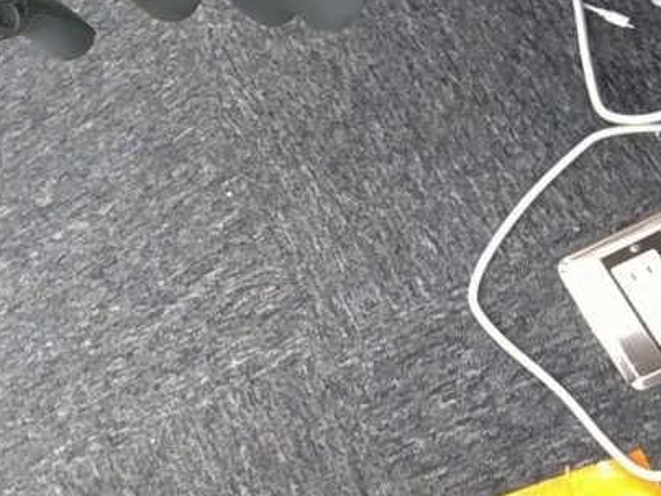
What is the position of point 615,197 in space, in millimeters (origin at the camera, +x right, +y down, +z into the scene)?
(229, -40, 635)

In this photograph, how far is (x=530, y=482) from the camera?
599 millimetres

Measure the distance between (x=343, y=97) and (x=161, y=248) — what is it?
23.8 centimetres

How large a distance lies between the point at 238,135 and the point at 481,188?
0.799 feet

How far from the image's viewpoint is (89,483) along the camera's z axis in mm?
682

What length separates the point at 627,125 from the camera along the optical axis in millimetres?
645

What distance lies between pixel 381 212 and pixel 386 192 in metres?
0.019

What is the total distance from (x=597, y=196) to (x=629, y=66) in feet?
0.381

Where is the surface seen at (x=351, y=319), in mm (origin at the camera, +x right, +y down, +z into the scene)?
(17, 66, 662)

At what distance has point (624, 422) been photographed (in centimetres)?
59.5

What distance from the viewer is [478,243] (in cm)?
65.2

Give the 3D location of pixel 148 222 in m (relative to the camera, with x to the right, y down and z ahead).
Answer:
(-0.193, -0.027, 0.731)

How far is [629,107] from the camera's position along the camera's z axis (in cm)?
65.0

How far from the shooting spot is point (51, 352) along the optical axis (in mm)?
722

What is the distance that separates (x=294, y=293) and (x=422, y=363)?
0.437 feet

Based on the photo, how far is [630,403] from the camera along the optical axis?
0.597 meters

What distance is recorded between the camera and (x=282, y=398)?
659mm

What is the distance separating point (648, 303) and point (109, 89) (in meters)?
0.569
